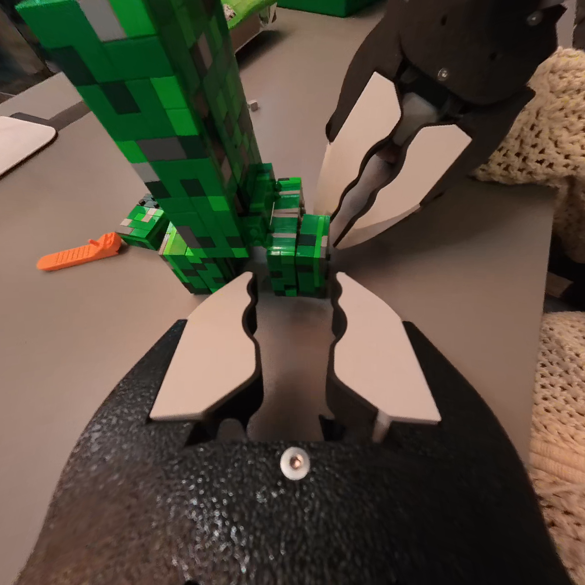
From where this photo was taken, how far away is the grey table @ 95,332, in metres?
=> 0.179 m
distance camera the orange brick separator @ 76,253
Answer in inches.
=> 8.4 in
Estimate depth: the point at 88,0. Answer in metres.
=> 0.060 m
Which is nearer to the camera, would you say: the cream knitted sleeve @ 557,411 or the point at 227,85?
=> the point at 227,85
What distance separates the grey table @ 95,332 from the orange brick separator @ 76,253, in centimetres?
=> 8.3 cm
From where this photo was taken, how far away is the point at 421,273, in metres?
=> 0.176 m
